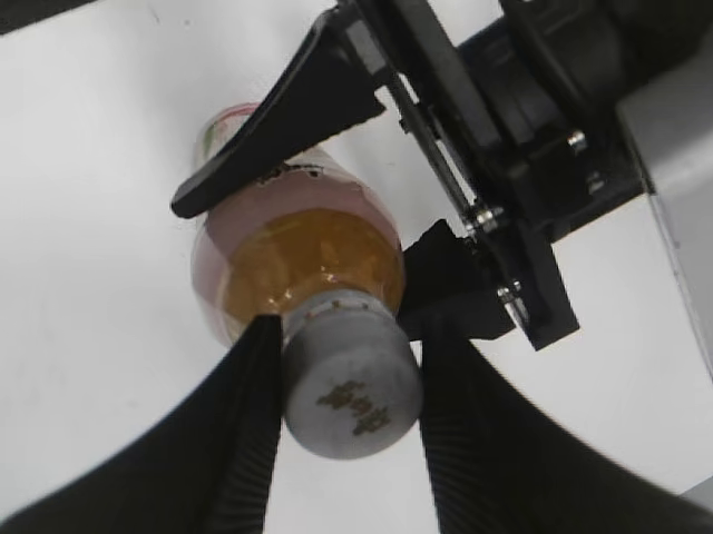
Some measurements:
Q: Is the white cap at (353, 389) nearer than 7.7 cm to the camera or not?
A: No
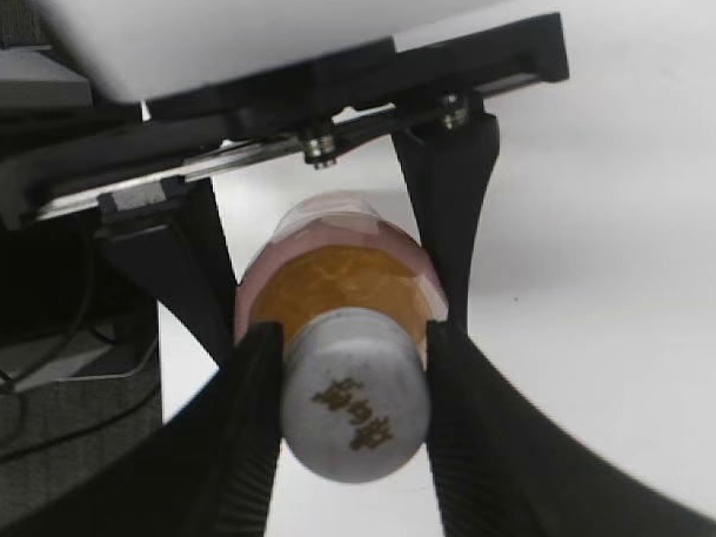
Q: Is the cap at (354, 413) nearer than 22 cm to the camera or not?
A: Yes
